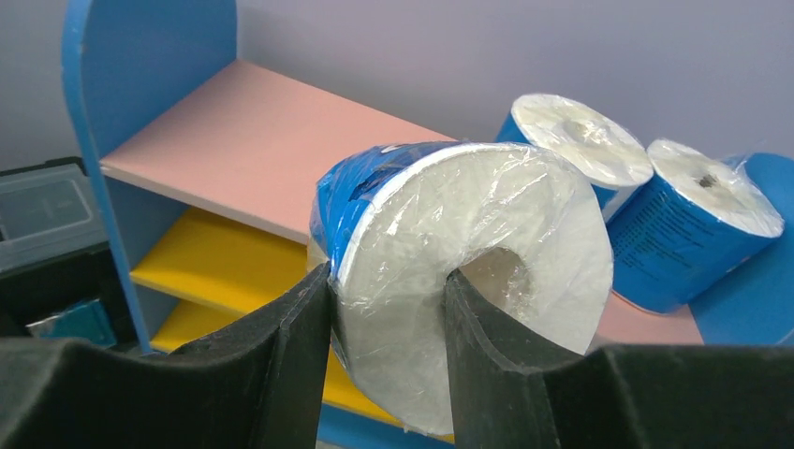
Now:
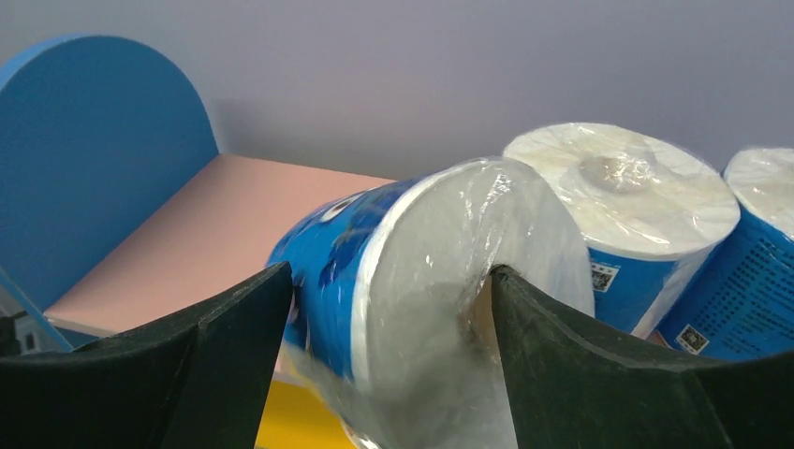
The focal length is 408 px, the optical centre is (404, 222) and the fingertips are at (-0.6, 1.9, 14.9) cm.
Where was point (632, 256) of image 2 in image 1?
[592, 182]
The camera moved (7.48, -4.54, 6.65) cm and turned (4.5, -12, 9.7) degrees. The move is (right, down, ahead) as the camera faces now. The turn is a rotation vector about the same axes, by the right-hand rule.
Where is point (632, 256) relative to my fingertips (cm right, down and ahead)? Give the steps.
Same point in image 1: (592, 182)
Lens distortion: small
Without the rotation = (592, 182) rotated by (-4.5, 12, -9.7) degrees = (698, 168)
Disparity in y = 168 − 256 = -88 px
Pixels from centre = 168 − 222 = -54 px
Depth = (focal length × move down − pixels from centre × move ahead) ÷ disparity = (408 × (-4.54) − (-54) × 6.65) ÷ (-88) = (-1852.32 − (-359.1)) ÷ (-88) = -1493.22 ÷ (-88) = 17.0 cm
Right of the camera = (x − centre x) × depth ÷ focal length = (632 − 404) × 17.0 ÷ 408 = 9.5 cm
Down from the camera = (y − centre y) × depth ÷ focal length = (256 − 222) × 17.0 ÷ 408 = 1.4 cm
Offset = (right, down, depth) − fingertips = (9.5, 1.4, 17.0) − (-0.6, 1.9, 14.9) = (10.1, -0.5, 2.1) cm
Between the fingers? no
